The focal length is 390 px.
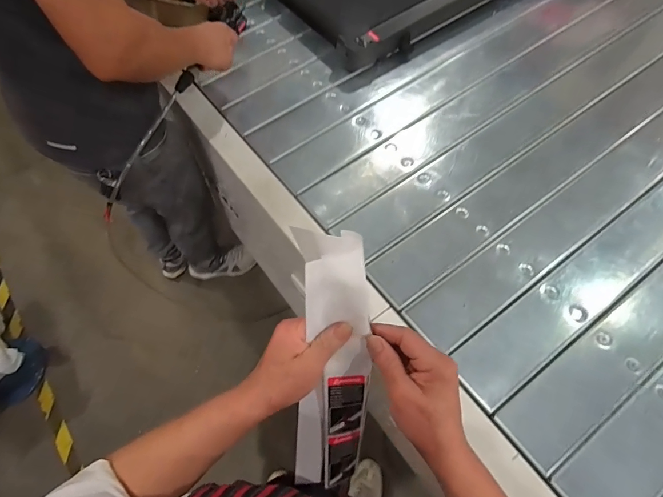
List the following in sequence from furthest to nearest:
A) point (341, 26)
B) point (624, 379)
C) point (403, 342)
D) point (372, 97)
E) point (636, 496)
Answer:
point (341, 26)
point (372, 97)
point (624, 379)
point (636, 496)
point (403, 342)

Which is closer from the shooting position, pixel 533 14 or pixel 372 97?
pixel 372 97

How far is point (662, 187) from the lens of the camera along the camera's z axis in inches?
33.64

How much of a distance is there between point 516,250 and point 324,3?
36.40 inches

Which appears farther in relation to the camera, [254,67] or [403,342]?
[254,67]

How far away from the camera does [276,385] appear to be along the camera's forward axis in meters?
0.33

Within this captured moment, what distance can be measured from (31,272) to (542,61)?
1.96 metres

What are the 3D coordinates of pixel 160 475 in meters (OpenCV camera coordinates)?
(-0.152, 0.201, 0.330)

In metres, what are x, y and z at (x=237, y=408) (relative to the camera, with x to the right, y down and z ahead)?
(-0.084, 0.140, 0.334)

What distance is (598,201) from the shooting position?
2.656 feet

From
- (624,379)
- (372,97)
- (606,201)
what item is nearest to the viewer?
(624,379)

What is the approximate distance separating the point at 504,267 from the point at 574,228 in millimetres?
166

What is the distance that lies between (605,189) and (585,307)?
0.849 ft

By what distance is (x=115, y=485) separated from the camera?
1.023 feet

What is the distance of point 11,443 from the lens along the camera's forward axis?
1174 mm

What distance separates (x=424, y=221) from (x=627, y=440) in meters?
0.44

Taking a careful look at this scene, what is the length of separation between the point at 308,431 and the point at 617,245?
0.69 m

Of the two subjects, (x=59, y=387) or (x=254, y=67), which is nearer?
(x=254, y=67)

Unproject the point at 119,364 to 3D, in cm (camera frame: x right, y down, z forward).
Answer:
(-79.7, 43.5, 137.3)

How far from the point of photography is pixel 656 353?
66.8 cm

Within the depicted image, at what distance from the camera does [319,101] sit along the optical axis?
0.92m

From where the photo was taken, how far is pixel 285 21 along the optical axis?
108.0cm

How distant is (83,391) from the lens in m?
1.29
